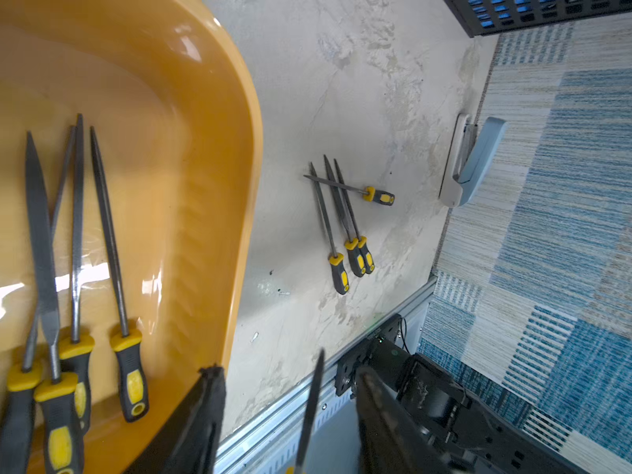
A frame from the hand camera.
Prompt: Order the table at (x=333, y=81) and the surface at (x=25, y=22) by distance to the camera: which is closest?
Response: surface at (x=25, y=22)

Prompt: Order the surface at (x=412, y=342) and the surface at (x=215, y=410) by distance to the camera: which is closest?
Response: surface at (x=215, y=410)

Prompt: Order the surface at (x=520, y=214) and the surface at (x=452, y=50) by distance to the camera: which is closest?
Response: surface at (x=452, y=50)

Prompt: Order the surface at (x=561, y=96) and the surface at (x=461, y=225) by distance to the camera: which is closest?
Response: surface at (x=561, y=96)

